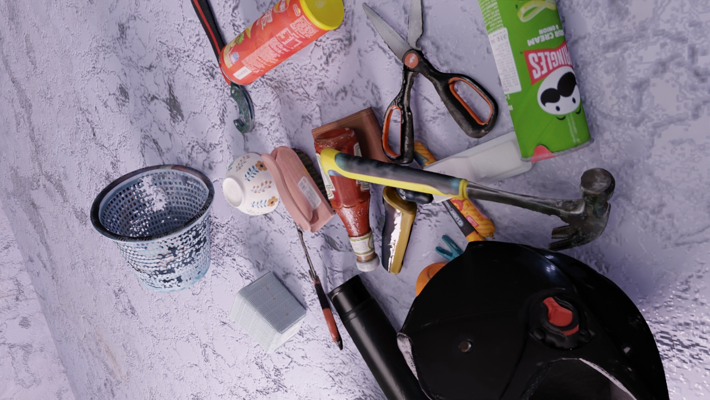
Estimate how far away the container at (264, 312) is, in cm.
95.6
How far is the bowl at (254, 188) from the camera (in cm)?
89.7
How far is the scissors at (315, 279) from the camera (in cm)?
82.5
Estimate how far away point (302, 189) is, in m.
0.76
